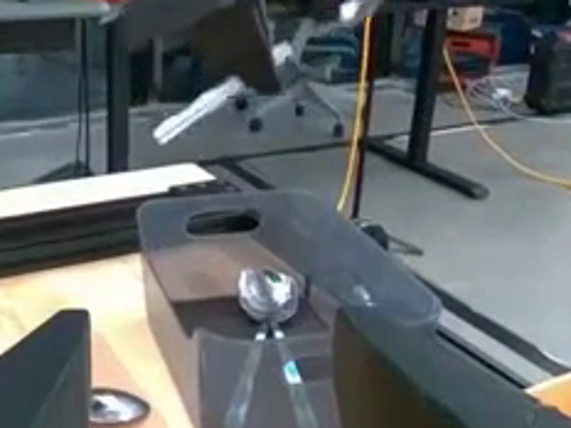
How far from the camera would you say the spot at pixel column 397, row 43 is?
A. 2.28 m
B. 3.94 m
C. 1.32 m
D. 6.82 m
B
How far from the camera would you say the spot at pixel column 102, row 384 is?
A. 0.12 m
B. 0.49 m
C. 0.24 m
B
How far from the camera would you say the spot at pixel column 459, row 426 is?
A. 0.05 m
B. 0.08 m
B
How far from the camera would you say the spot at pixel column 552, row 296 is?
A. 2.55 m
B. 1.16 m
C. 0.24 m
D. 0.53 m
A
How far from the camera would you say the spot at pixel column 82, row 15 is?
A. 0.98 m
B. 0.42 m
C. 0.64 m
A
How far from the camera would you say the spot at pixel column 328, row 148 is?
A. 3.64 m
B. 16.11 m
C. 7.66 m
A
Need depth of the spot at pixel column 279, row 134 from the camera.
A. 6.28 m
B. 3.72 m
B
